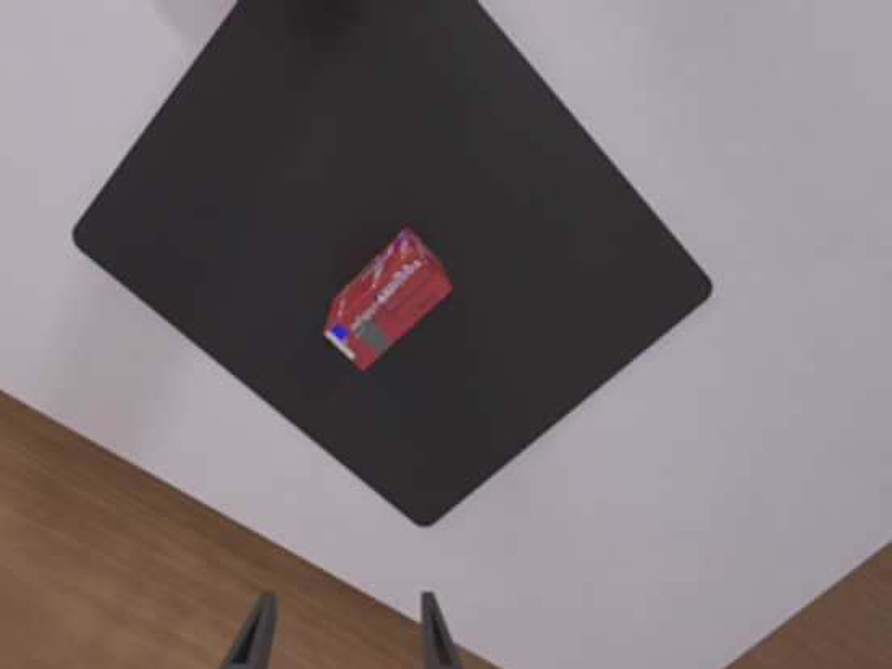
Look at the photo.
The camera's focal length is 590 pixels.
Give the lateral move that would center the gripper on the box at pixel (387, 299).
Right by 9 mm.
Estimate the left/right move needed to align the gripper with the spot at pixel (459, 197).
Right by 58 mm.
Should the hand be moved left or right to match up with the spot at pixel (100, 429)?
Left.
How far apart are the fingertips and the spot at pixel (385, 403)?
314 mm.
